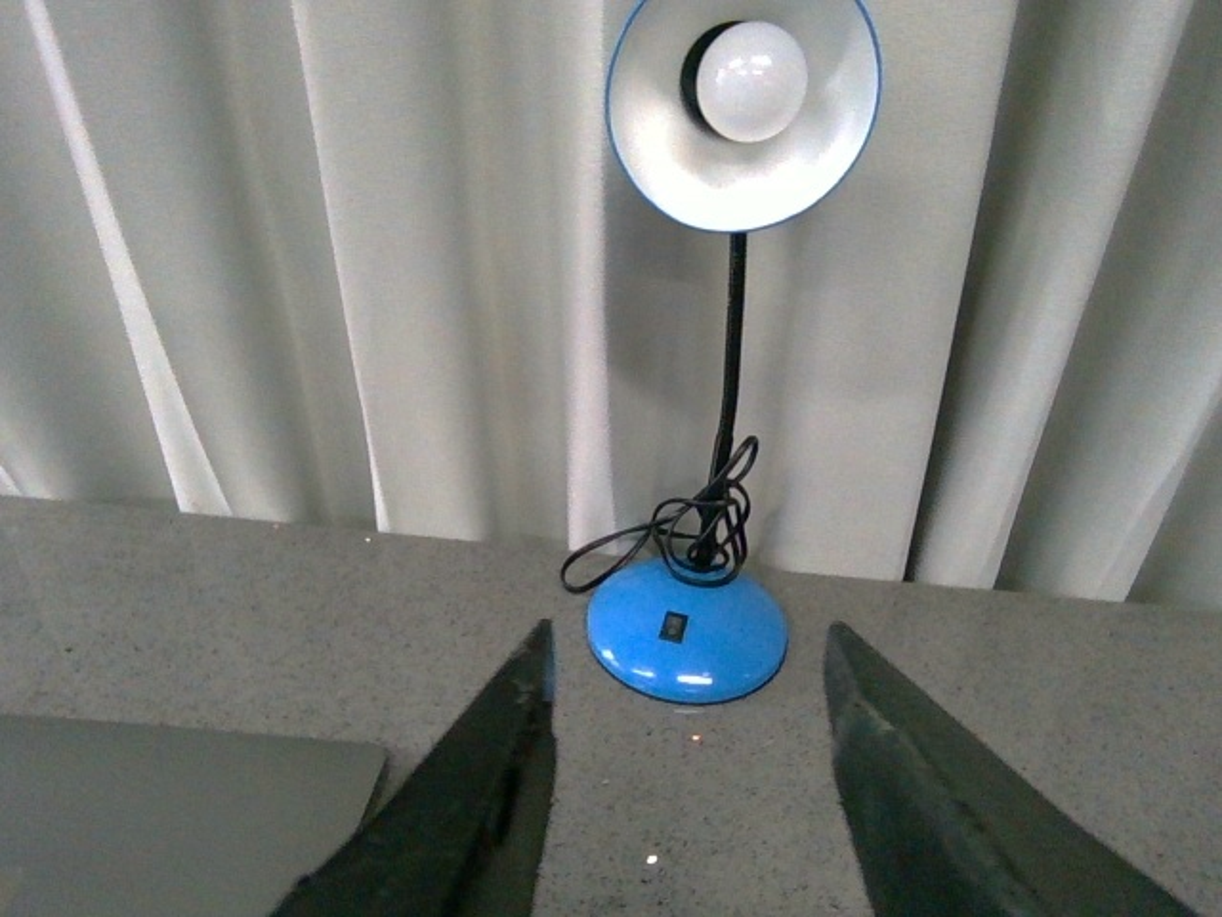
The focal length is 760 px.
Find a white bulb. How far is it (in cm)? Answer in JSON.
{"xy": [753, 77], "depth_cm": 32.1}
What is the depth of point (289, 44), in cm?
47.2
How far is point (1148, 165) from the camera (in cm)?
45.2
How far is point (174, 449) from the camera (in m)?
0.598
